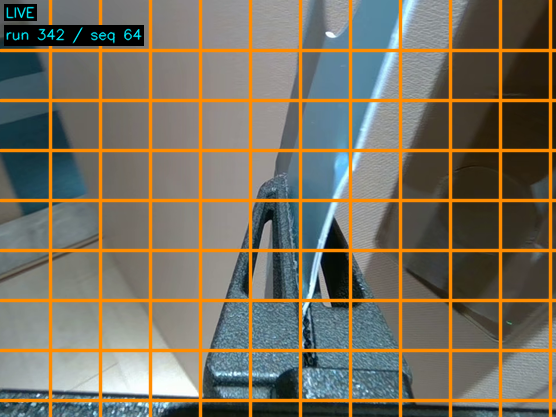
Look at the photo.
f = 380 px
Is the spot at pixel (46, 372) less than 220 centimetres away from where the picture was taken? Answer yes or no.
Yes.

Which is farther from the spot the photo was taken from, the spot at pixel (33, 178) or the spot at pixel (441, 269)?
The spot at pixel (33, 178).

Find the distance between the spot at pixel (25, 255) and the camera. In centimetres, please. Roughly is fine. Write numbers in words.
One hundred fifteen centimetres.

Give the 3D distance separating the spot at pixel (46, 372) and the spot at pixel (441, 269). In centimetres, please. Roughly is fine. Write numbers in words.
One hundred nine centimetres.

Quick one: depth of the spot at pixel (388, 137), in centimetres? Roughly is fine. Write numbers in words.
Seventeen centimetres.

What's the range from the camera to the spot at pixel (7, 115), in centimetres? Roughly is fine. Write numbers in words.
One hundred sixty-eight centimetres.

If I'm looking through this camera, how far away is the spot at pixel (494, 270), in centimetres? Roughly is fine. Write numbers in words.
Fifteen centimetres.

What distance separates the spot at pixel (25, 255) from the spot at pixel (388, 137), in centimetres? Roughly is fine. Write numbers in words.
One hundred thirty-two centimetres.

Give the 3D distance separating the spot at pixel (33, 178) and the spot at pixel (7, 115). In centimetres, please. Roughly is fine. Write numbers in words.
Fifty-three centimetres.

